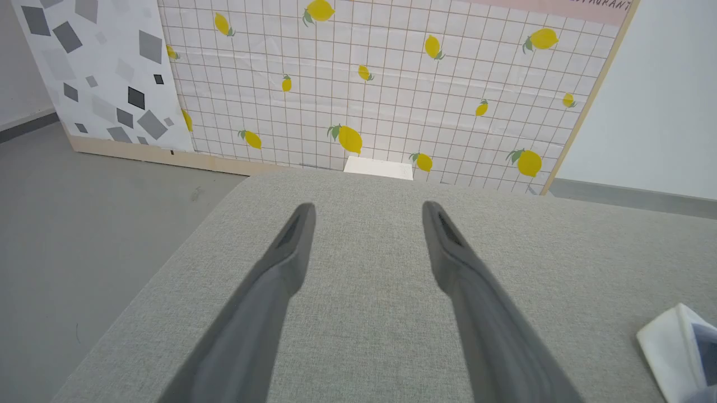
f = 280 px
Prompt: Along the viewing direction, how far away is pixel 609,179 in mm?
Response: 1037 mm

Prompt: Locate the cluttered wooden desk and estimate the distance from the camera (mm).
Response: not in frame

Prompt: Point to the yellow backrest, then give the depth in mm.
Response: not in frame

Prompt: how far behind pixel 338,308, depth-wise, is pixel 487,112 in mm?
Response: 571 mm

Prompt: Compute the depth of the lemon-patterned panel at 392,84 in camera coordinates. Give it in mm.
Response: 785 mm

